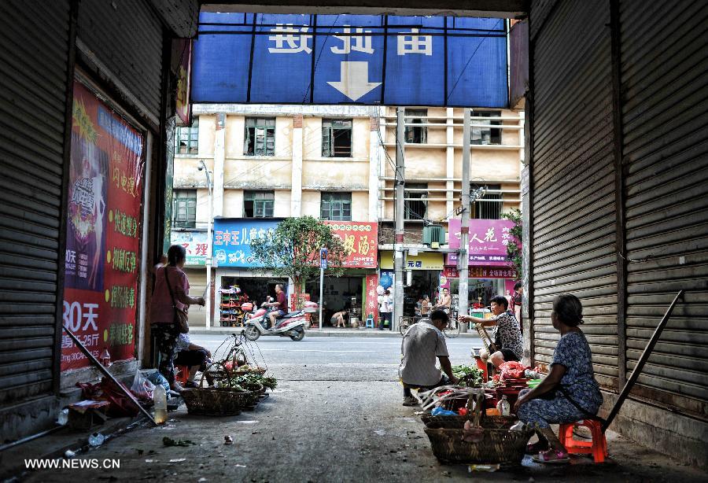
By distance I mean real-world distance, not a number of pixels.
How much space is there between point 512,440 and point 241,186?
27.1 meters

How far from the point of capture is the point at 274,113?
31188mm

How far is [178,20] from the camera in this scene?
9.32m

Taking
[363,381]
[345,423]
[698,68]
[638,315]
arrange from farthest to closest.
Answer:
[363,381], [345,423], [638,315], [698,68]

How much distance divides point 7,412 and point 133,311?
3.73 m

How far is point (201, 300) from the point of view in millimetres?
8102

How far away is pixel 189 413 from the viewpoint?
24.1 feet

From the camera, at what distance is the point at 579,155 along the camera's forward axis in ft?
25.1

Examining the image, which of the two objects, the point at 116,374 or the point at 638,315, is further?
the point at 116,374

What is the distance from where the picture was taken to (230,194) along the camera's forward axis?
101ft

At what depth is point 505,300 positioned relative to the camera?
9359 millimetres

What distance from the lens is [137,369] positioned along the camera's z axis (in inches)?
332

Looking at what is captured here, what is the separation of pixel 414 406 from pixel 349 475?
145 inches

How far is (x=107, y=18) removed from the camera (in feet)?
23.4

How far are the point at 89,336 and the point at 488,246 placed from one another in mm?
24514

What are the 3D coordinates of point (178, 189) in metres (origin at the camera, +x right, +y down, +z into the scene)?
(-8.25, -2.42, 31.06)

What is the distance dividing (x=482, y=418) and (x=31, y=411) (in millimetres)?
3617

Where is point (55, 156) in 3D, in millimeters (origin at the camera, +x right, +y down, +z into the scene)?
(-2637, -747, 5848)

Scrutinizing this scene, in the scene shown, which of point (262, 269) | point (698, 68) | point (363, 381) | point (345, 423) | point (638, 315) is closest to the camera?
point (698, 68)

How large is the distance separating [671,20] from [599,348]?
326cm

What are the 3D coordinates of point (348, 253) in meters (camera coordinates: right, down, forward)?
(-0.25, 0.53, 28.59)

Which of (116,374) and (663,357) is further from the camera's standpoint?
(116,374)

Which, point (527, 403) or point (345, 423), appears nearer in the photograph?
point (527, 403)
